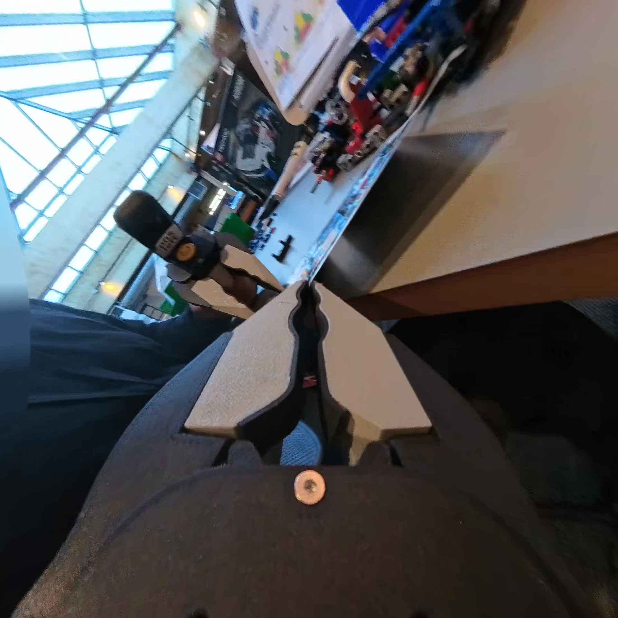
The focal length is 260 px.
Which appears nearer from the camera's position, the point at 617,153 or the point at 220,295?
the point at 617,153

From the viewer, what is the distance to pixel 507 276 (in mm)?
98

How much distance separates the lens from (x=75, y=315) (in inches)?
14.49

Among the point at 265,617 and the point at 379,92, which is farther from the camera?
the point at 379,92

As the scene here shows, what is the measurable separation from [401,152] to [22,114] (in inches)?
283.83

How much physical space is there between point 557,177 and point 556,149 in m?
0.015

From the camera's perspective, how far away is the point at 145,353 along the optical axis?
0.362 metres

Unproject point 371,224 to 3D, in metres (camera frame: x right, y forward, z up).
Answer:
(0.047, 0.192, 0.062)

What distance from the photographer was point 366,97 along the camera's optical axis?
24.2cm

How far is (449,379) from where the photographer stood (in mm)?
216

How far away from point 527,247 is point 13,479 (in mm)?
347

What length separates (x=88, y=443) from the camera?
0.236 metres

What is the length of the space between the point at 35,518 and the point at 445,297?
31.5 cm

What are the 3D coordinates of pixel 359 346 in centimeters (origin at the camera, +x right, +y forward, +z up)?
(1.8, 9.0, -1.3)

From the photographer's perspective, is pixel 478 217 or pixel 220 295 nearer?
pixel 478 217

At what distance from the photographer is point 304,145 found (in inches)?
28.94

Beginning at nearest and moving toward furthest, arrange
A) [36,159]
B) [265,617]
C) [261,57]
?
1. [265,617]
2. [261,57]
3. [36,159]

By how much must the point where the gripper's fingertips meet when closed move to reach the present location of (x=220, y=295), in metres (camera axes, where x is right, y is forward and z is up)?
(-0.098, 0.135, 0.000)

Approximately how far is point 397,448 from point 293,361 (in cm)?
3.8

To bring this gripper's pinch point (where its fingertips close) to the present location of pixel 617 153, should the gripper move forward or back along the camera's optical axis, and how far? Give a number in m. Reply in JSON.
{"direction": "back", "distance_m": 0.074}

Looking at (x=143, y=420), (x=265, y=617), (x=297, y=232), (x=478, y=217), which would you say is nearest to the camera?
(x=265, y=617)

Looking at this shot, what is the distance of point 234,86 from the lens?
715mm

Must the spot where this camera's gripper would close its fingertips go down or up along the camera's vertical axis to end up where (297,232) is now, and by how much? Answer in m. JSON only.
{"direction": "up", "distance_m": 0.097}

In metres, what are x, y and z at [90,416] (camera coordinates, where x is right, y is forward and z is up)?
(-0.214, 0.254, -0.105)

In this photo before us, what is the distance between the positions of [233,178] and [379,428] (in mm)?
1197

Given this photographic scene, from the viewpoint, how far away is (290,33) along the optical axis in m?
0.558

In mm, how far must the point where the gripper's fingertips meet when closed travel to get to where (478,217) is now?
88
